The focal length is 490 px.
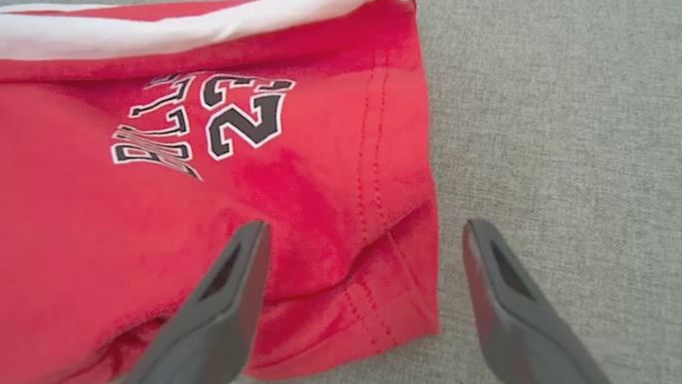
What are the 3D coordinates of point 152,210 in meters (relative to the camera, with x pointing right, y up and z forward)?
(-0.049, -0.005, 0.131)

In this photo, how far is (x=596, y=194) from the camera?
136 millimetres

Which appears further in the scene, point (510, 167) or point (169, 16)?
point (169, 16)

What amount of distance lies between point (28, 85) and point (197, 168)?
0.074 m

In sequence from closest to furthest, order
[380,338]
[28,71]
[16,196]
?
[380,338], [16,196], [28,71]

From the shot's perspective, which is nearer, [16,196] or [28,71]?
[16,196]

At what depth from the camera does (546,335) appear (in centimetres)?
7.2

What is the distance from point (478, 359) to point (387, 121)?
6.5 cm

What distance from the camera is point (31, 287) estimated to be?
0.415 ft

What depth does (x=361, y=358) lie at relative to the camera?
122 mm

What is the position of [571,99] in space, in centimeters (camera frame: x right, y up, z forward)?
(7.7, 3.1, 15.7)

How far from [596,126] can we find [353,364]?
10.5cm

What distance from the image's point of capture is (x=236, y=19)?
148 millimetres

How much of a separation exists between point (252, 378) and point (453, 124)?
96mm

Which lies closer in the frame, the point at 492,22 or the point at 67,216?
the point at 67,216

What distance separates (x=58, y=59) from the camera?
0.536ft

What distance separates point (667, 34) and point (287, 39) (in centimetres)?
14.1

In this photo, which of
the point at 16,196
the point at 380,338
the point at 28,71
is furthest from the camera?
the point at 28,71

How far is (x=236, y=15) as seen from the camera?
0.486 feet

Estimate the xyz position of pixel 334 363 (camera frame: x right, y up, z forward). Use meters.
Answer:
(-0.002, -0.042, 0.120)

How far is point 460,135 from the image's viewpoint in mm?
154

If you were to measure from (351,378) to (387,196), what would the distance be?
46mm

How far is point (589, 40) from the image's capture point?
0.566 ft
